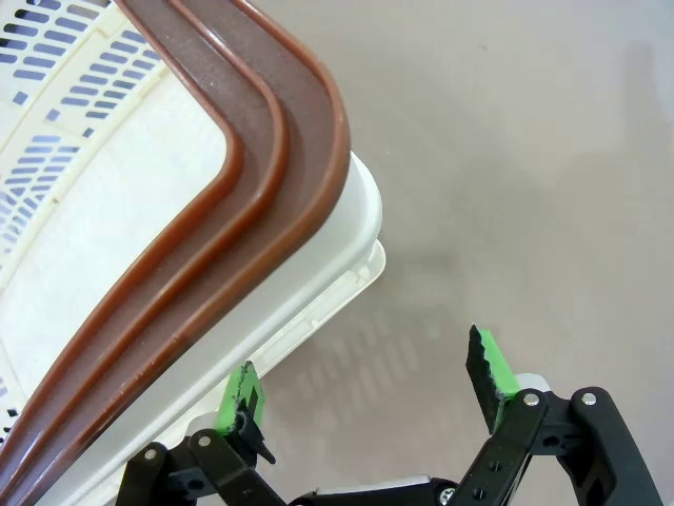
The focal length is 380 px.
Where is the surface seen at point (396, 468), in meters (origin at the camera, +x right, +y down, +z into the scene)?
(0.040, 0.143, 0.232)

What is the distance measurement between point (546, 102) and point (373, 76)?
13.1 cm

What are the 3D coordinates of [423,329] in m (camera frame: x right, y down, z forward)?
(0.055, 0.045, 0.239)

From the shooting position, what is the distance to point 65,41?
17.9 cm

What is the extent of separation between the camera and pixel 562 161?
23.2 cm

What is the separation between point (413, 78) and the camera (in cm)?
25.3

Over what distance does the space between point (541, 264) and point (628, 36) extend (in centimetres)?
24.0

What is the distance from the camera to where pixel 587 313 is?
221 millimetres

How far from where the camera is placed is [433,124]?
248mm

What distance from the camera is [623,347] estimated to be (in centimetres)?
21.4

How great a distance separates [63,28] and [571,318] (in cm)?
39.3

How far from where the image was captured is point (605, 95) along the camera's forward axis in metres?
0.229

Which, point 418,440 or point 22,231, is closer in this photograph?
point 418,440

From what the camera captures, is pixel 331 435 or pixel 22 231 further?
pixel 22 231

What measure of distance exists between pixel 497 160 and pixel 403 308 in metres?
0.119

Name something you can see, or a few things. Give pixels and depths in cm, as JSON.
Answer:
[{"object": "Shopping basket", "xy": [127, 179], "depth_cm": 28.0}]

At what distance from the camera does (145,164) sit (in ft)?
0.912

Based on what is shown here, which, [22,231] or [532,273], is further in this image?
[22,231]
